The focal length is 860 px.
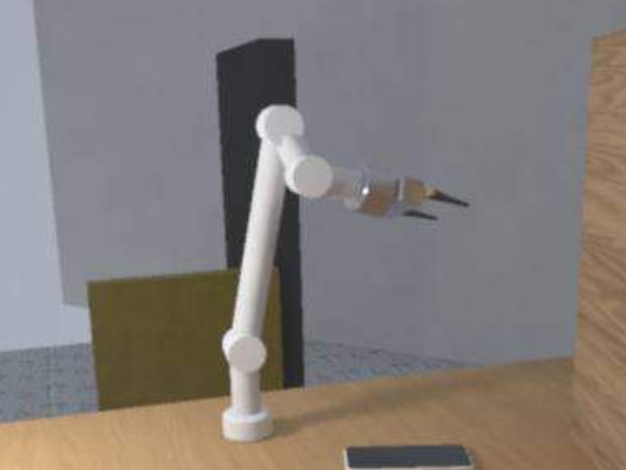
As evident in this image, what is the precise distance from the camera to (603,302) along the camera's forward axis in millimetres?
1050

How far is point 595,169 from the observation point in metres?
1.084

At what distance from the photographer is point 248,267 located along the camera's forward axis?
1.155 metres

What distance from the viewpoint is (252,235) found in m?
1.152

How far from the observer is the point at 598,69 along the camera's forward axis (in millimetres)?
1076

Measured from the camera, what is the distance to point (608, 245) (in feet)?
3.397

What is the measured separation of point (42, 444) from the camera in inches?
46.54

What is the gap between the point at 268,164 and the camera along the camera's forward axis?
3.736ft
